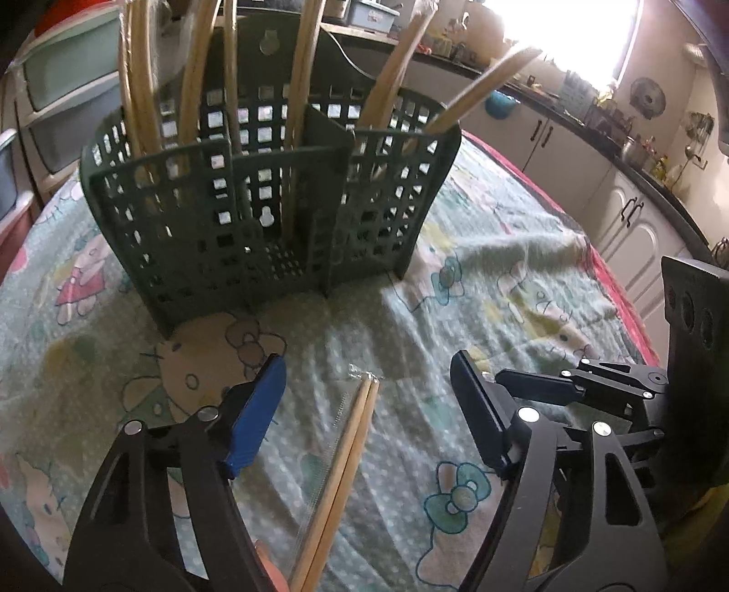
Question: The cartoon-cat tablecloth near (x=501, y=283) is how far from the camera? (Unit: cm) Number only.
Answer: 22.4

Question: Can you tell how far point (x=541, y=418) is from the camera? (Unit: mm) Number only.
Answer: 68

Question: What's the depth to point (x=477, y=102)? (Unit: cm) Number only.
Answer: 10.7

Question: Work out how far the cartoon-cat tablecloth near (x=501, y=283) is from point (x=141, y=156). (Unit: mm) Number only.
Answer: 257

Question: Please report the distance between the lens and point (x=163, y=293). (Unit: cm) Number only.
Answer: 12.0

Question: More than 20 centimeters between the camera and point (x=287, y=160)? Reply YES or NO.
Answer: NO

